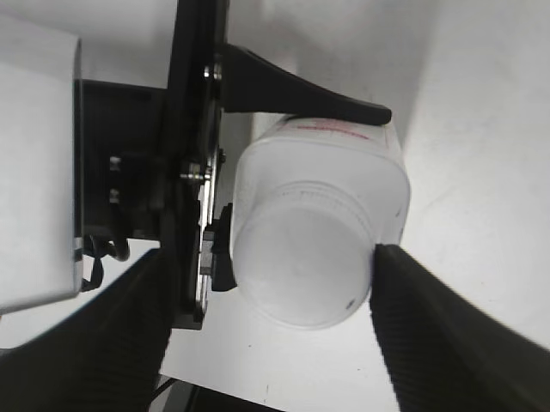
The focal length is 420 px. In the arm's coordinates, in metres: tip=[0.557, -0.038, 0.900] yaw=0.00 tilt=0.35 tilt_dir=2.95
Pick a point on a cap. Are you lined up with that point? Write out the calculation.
Cap: pixel (301, 258)
Where the gripper would land: (272, 278)
Error right in the image ≈ 0.008 m
Error up in the image ≈ 0.007 m
Image right, in the arm's axes = (cos(yaw), sin(yaw)) = (cos(0.00), sin(0.00)) = (1.000, 0.000)
Image up, in the arm's axes = (-sin(yaw), cos(yaw)) = (0.000, 1.000)
Move = error right × image right + error up × image up = 0.008 × (1.000, 0.000) + 0.007 × (0.000, 1.000) = (0.008, 0.007) m
Target = tip + move = (0.557, -0.038) + (0.008, 0.007) = (0.565, -0.031) m
Length of the move = √(0.008² + 0.007²) = 0.011 m
Lined up (within 0.02 m)? 0.011 < 0.02, so yes
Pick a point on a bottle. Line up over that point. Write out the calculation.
Bottle: pixel (344, 150)
Where the gripper would land: (272, 278)
Error right in the image ≈ 0.013 m
Error up in the image ≈ 0.031 m
Image right, in the arm's axes = (cos(yaw), sin(yaw)) = (cos(0.00), sin(0.00)) = (1.000, 0.000)
Image up, in the arm's axes = (-sin(yaw), cos(yaw)) = (0.000, 1.000)
Move = error right × image right + error up × image up = 0.013 × (1.000, 0.000) + 0.031 × (0.000, 1.000) = (0.013, 0.031) m
Target = tip + move = (0.557, -0.038) + (0.013, 0.031) = (0.570, -0.007) m
Length of the move = √(0.013² + 0.031²) = 0.034 m
Lined up already (within 0.02 m)? 0.034 ≥ 0.02, so no
